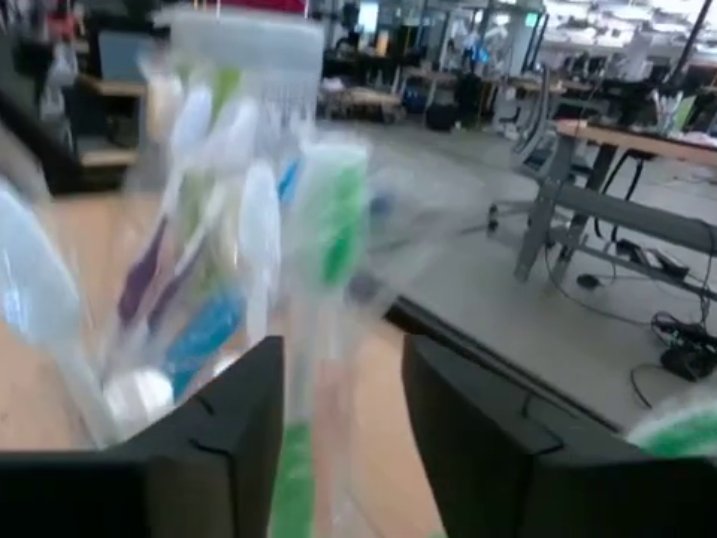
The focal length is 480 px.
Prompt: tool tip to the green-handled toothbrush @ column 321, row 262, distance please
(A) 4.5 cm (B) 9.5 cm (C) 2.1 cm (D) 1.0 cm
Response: (A) 4.5 cm

